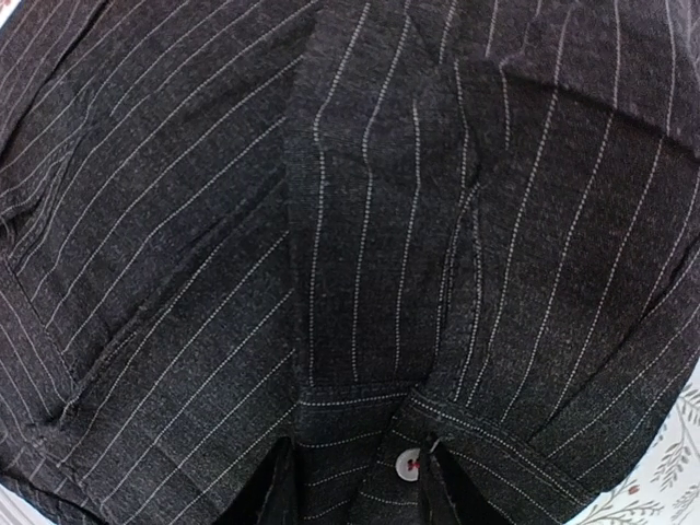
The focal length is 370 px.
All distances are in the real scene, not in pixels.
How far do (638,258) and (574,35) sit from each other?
0.06 meters

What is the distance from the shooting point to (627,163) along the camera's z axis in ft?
0.26

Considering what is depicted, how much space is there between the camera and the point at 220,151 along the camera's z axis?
0.09 meters

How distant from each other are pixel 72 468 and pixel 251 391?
0.282ft

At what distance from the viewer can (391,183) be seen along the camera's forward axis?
0.09 m

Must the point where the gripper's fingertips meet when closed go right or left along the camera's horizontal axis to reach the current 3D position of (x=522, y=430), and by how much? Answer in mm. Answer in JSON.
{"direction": "right", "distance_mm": 46}

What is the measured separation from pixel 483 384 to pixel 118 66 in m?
0.14

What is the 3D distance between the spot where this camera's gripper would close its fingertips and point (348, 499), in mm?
18

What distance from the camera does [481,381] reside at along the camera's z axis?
9.1 cm

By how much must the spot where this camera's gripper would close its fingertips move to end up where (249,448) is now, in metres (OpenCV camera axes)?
(-0.030, 0.001, 0.001)

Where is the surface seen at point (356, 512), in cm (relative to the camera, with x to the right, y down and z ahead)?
(0.1, 7.7, 9.6)

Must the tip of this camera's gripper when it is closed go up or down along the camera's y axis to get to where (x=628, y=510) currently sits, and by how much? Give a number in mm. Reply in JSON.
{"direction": "down", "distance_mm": 57}

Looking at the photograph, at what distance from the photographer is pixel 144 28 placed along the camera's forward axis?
89mm

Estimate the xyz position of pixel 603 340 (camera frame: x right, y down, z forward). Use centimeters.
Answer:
(6.9, 2.2, 8.5)

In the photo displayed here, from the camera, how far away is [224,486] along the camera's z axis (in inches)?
3.75

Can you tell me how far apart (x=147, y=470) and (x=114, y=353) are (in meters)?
0.04

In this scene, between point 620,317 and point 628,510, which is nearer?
point 620,317

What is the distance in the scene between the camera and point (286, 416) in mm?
93

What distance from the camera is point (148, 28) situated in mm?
89

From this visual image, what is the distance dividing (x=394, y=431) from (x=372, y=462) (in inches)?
0.45

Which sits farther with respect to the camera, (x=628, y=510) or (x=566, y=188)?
(x=628, y=510)

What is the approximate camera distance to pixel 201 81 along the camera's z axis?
0.290 ft

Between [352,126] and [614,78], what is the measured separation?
73 millimetres

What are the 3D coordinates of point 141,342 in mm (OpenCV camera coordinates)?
(-60, 24, 94)
